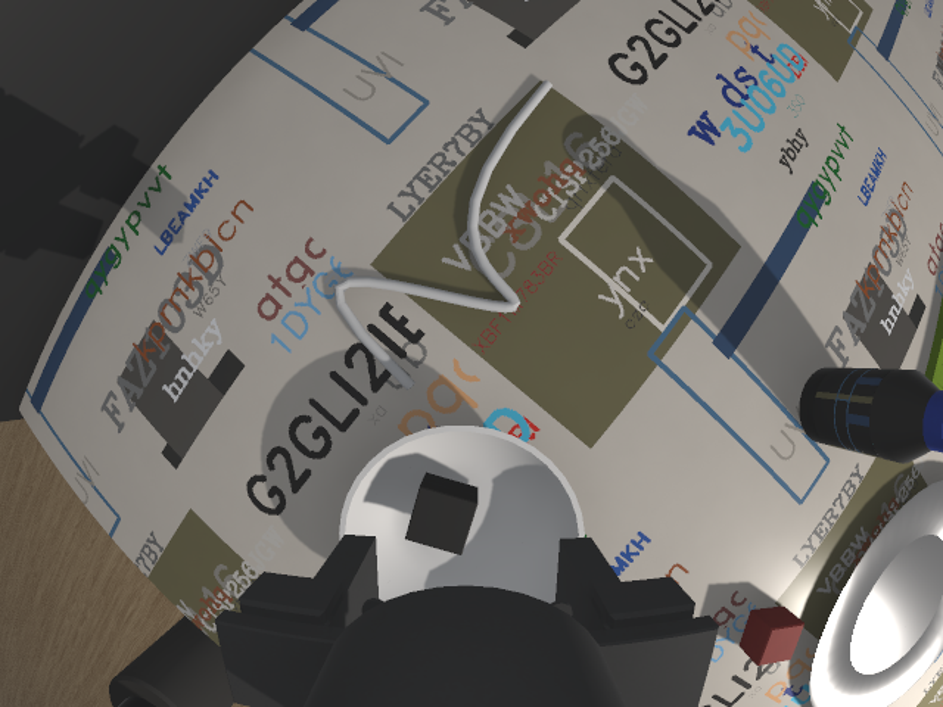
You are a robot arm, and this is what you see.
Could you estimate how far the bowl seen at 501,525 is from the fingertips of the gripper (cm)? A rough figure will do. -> Approximately 11 cm
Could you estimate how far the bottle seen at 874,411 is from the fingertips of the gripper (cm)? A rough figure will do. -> Approximately 21 cm
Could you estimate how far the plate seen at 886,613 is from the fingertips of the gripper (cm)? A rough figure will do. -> Approximately 38 cm
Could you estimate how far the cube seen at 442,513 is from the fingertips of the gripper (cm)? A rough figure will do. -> Approximately 8 cm
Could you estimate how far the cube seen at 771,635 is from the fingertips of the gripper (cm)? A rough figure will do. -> Approximately 23 cm
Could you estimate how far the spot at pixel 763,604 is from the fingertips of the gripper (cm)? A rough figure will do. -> Approximately 25 cm
